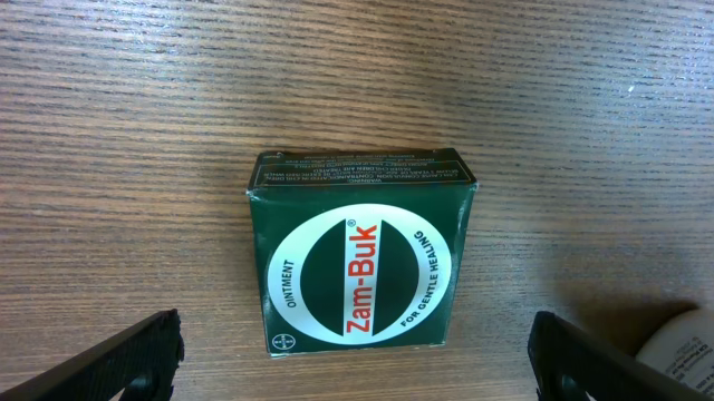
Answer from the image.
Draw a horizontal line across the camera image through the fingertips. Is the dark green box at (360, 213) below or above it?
Above.
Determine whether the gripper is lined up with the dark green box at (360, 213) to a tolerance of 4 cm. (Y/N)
Y.
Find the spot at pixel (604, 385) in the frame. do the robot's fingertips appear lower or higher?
Higher.
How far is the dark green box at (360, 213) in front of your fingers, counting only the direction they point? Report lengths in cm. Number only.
1.7
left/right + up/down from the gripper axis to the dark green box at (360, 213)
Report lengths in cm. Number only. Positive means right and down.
[0.2, -2.6]
